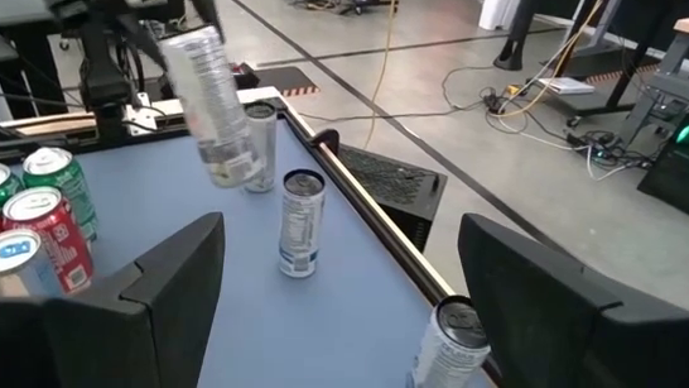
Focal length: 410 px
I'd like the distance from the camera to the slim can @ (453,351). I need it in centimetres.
35.8 cm
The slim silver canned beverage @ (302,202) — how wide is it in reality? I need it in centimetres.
4.9 cm
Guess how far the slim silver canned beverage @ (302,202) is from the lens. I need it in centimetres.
50.7 cm
